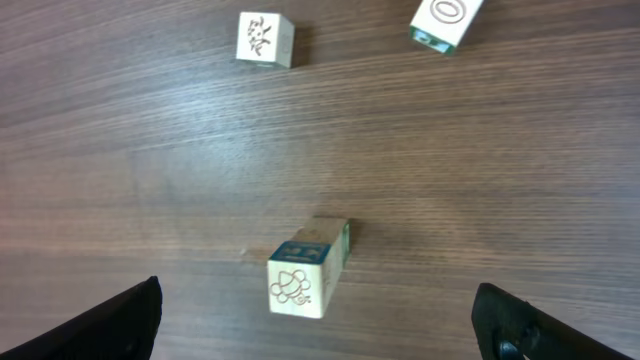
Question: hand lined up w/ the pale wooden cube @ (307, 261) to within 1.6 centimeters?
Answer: No

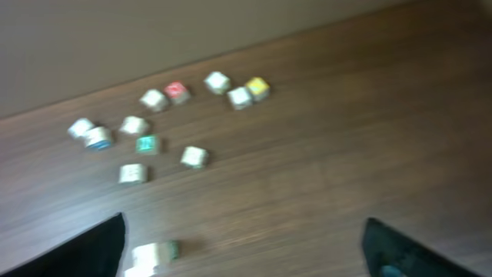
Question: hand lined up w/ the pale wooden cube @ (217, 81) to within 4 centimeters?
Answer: No

